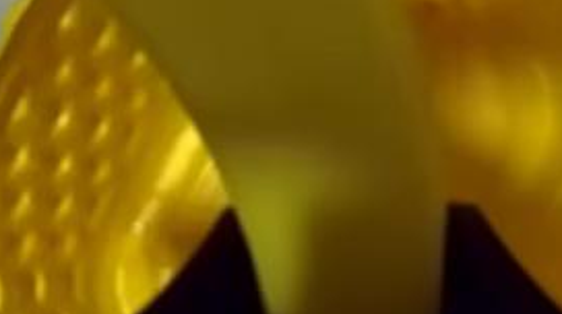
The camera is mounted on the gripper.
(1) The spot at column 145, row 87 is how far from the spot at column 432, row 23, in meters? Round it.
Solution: It comes to 0.10 m.
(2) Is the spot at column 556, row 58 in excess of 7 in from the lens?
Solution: yes
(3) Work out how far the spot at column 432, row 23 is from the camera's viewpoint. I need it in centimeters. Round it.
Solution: Somewhere near 28 cm.
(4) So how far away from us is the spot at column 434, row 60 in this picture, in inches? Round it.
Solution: The spot at column 434, row 60 sits about 11 in away.
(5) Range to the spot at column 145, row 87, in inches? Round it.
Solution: 10 in.
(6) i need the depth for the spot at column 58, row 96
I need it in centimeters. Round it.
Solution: The spot at column 58, row 96 sits about 22 cm away.
